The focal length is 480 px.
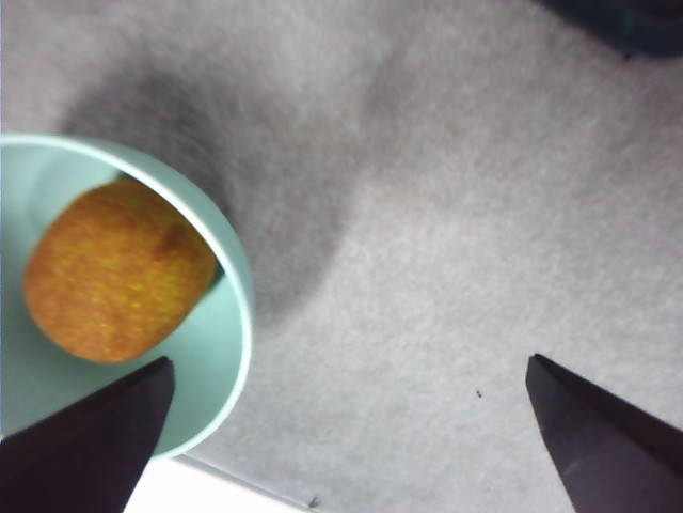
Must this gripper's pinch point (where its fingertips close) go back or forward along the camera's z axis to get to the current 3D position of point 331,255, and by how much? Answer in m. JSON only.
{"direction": "forward", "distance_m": 0.077}

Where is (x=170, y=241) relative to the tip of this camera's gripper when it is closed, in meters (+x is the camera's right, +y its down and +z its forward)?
(-0.061, -0.034, 0.037)

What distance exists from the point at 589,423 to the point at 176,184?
125mm

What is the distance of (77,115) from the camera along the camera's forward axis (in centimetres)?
18.3

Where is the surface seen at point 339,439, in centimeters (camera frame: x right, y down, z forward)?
(-0.5, 9.1, 23.8)

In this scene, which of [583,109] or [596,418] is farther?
[583,109]

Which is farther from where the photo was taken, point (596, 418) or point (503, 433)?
point (503, 433)

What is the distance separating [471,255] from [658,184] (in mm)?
74

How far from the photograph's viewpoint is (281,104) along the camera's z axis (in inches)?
7.03

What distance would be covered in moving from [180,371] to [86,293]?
5.4cm

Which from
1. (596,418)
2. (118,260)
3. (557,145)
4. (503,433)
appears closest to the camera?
(596,418)

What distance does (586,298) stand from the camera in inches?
7.97

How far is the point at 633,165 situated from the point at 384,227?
95 millimetres

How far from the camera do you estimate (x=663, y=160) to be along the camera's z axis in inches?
7.07

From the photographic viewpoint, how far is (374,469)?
0.802 ft

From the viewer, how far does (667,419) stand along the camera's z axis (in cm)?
22.4

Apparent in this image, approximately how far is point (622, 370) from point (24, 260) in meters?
0.255

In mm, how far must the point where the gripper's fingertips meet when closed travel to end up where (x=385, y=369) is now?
101

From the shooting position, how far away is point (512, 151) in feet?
0.593

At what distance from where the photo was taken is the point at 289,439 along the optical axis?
240mm

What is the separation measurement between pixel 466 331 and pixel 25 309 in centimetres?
18.2

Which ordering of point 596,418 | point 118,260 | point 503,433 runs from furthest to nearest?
point 503,433
point 118,260
point 596,418

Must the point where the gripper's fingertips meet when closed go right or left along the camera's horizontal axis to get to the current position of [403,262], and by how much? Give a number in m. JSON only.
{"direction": "right", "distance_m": 0.021}

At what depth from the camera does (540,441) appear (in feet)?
0.763

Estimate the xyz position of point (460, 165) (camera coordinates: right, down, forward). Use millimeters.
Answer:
(42, -34, 184)

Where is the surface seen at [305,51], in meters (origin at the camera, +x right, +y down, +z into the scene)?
(-0.016, -0.072, 0.171)

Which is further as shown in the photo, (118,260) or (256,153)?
(256,153)
